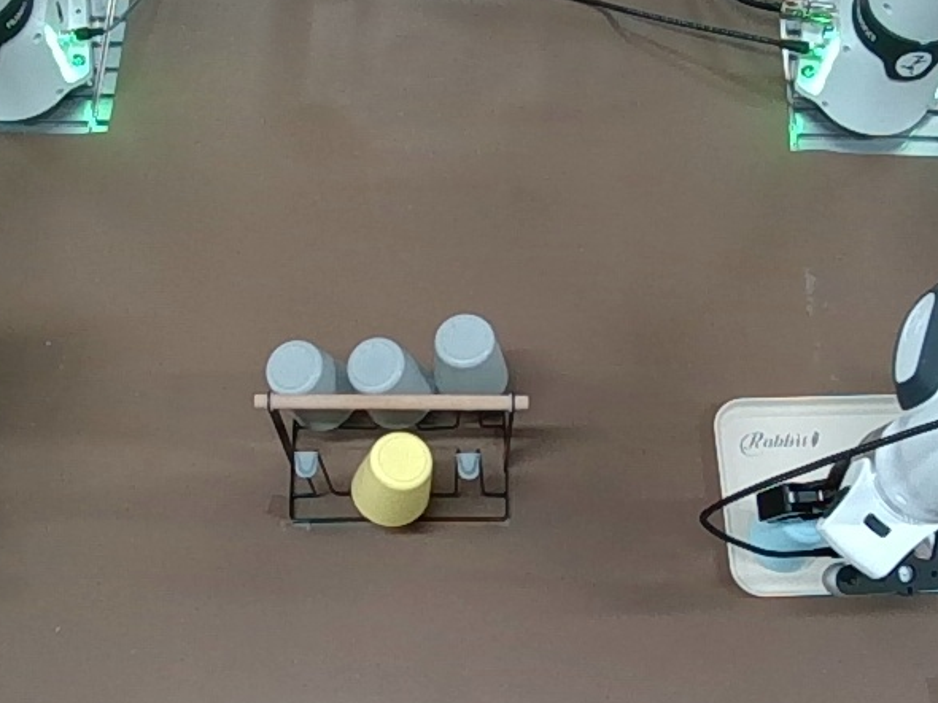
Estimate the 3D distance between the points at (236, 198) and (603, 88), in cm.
47.0
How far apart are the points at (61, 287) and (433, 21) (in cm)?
57.1
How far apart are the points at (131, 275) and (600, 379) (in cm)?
55.4
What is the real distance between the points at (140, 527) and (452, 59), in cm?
69.2
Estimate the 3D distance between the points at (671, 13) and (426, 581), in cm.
80.4
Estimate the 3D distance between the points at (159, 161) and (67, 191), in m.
0.115
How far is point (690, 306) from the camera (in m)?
1.190
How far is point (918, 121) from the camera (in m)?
1.260
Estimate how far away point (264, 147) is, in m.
1.259
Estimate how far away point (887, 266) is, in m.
1.202
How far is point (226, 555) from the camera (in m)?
1.096
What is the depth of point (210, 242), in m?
1.222
